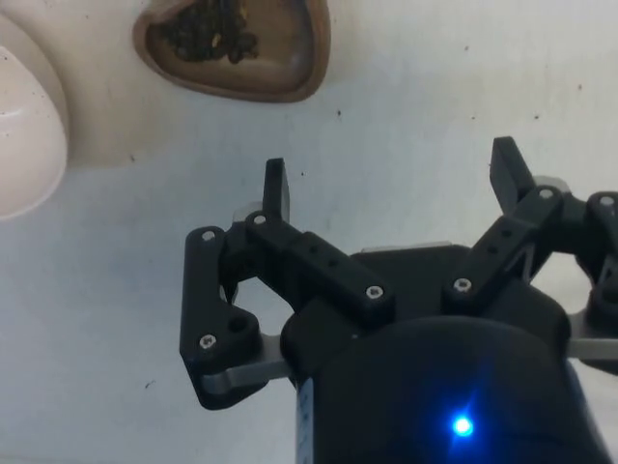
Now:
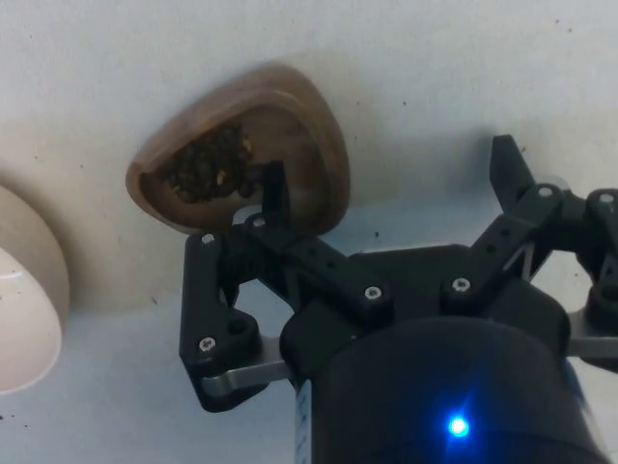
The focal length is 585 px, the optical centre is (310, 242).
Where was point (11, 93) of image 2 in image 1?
out of view
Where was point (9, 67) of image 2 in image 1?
out of view
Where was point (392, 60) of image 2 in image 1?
out of view
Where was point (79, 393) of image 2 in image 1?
[44, 248]
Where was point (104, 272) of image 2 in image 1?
[90, 125]
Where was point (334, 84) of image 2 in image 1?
out of view
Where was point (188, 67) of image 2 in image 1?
out of view
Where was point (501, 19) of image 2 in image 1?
out of view
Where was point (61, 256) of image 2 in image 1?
[64, 96]
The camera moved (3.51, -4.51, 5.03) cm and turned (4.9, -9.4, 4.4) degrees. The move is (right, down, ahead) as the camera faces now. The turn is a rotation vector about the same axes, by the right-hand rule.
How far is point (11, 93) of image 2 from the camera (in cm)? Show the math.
Match in image 1: out of view, so can't triangulate
Estimated depth ~ 24.6 cm
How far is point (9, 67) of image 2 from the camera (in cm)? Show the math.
Match in image 1: out of view, so can't triangulate
Estimated depth ~ 23.8 cm
